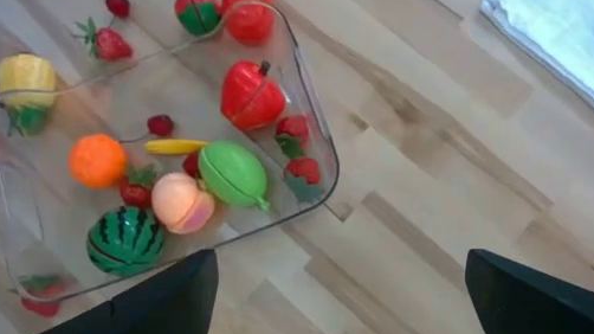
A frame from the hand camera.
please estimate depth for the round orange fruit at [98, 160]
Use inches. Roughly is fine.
Close to 14 in.

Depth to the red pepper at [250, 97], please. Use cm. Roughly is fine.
It's roughly 34 cm from the lens.

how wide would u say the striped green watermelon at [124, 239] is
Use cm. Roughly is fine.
I'd estimate 6 cm.

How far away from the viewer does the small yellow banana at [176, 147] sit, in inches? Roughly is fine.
The camera is 14 in from the small yellow banana at [176, 147].

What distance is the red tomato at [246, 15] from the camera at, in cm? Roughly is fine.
That's 36 cm.

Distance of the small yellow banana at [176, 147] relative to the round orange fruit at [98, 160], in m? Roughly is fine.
About 0.07 m apart.

